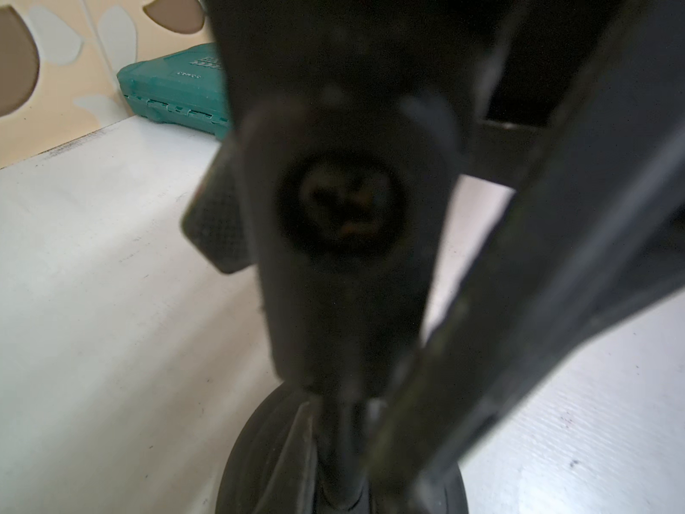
How much should the hand move in the plane perpendicular to the gripper's axis to point right at the green tool case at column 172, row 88? Give it in cm. Roughly is fine. Number only. Count right and down as positive.
[-21, -10]
How far must you still advance to be level with the green tool case? Give it in cm. Roughly is fine. Number only.
34
